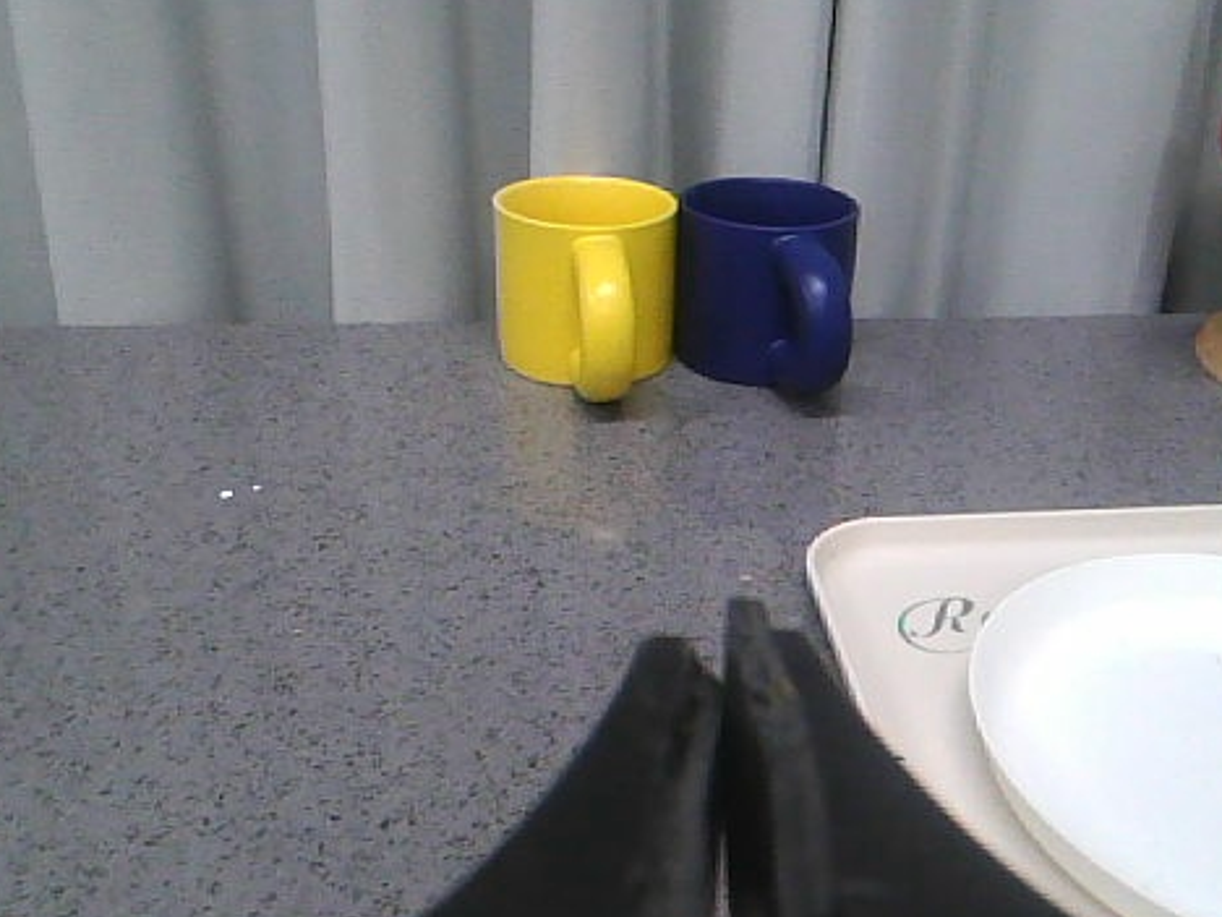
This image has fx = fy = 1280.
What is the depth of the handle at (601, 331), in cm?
58.2
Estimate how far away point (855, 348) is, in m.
0.68
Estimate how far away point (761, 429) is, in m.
0.59
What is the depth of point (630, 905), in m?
0.07
